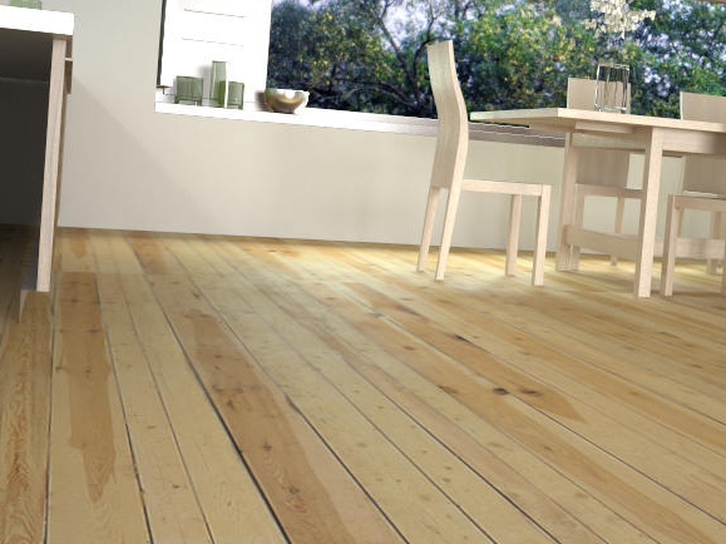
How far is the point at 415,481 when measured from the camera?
181 centimetres

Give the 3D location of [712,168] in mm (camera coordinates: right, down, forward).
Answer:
(2037, -599, 6304)

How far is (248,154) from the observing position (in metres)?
6.20

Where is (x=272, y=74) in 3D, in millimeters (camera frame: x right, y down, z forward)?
(-532, -1170, 6599)

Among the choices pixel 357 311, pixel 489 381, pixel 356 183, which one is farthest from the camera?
pixel 356 183

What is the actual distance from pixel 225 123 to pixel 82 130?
74 cm

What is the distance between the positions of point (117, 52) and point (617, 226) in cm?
285

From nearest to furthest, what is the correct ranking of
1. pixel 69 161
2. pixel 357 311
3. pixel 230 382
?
pixel 230 382
pixel 357 311
pixel 69 161

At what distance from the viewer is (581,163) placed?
19.6ft

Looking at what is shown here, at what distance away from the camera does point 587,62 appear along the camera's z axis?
7086 mm

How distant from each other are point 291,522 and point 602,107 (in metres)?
3.73

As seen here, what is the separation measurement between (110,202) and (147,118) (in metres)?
0.49

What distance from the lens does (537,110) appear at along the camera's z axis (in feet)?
15.0

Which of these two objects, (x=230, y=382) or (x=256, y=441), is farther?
(x=230, y=382)

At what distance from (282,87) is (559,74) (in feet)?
5.92

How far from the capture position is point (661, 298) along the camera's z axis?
15.1 feet

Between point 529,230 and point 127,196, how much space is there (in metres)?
2.34

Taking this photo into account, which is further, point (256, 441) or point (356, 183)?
point (356, 183)

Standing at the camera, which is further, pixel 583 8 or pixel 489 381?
pixel 583 8

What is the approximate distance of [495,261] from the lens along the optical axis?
5794 mm

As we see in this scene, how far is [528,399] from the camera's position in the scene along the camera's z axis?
8.13ft

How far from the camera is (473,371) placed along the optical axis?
2757 millimetres

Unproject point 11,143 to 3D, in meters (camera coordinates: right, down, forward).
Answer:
(-1.80, -0.67, 5.89)
